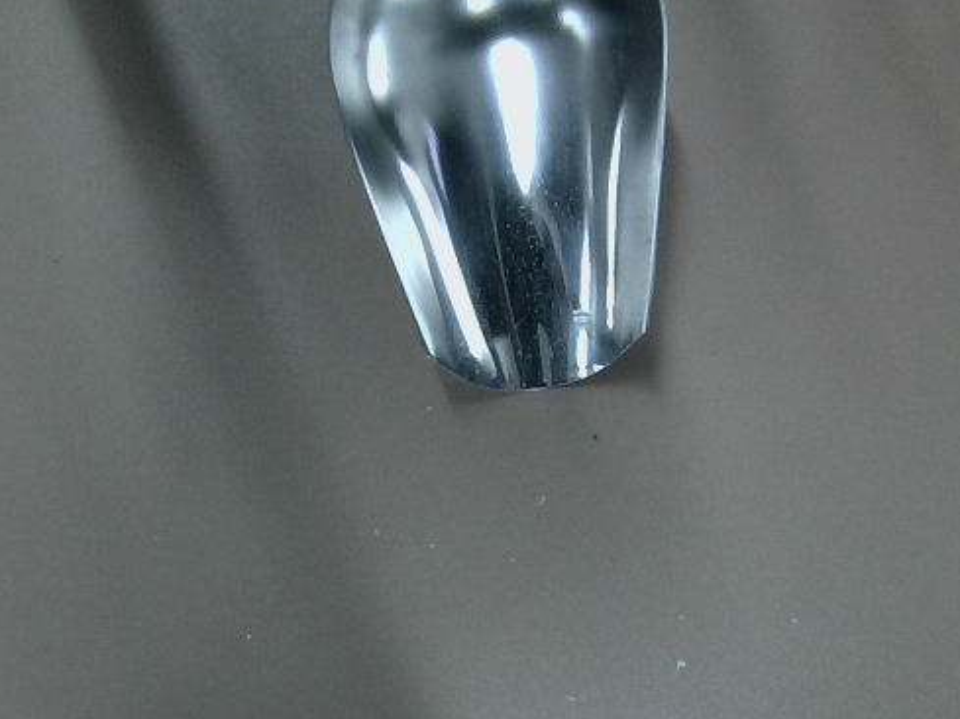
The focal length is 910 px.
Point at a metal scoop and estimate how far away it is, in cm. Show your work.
Location: (505, 101)
Endpoints: (368, 185), (658, 185)
Size in pixels = 658 - 368 = 290 px
Actual size ≈ 8.7 cm
Distance = focal length × actual size / size in pixels = 910 × 8.7 / 290 = 27.3 cm
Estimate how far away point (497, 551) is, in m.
0.300
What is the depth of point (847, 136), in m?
0.299
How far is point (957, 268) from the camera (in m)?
0.300
